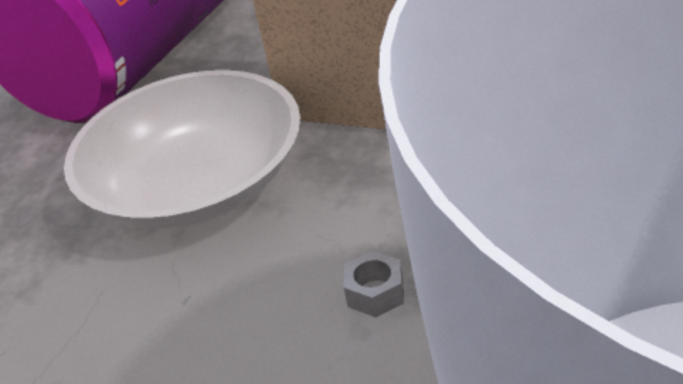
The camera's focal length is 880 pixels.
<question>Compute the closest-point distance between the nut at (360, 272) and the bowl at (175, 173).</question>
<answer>4.0 centimetres</answer>
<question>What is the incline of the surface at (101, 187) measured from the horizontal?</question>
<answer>48 deg</answer>
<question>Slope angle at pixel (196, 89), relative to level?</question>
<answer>59 deg</answer>
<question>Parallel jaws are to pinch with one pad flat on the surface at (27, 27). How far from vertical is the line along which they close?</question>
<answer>90 deg</answer>
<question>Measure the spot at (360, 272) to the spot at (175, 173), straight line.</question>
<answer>8.8 centimetres</answer>
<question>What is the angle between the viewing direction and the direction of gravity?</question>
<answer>51 deg</answer>
